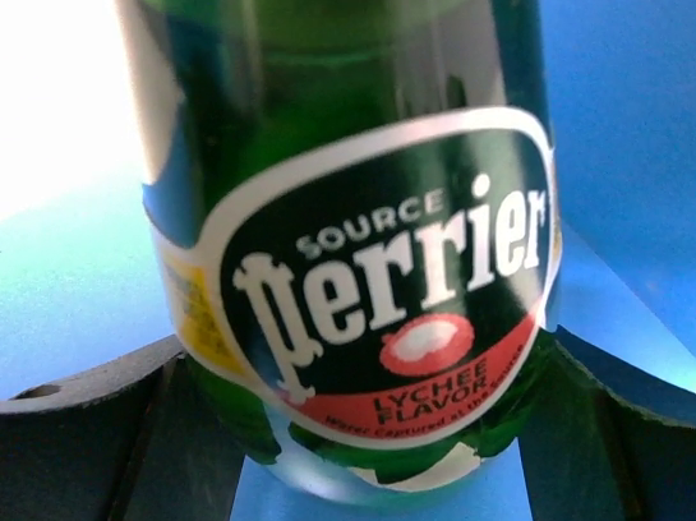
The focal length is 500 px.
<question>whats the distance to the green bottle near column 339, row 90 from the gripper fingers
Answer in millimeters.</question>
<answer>97 millimeters</answer>
